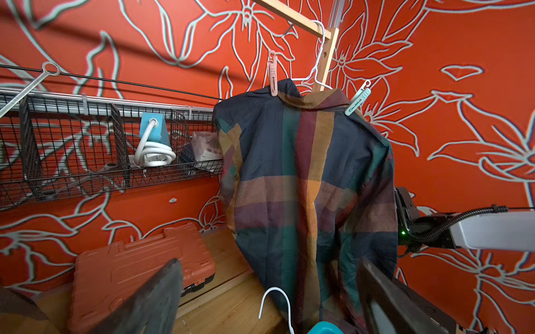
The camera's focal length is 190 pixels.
[request] How should the jaws travel relative to themselves to get to the pink clothespin @ (x=272, y=75)?
[reply] 0.3 cm right, 6.5 cm up, 31.0 cm forward
[request] How should the jaws travel relative to themselves to get to the mint green clothespin @ (x=357, y=100)?
[reply] 17.1 cm right, 2.1 cm up, 31.7 cm forward
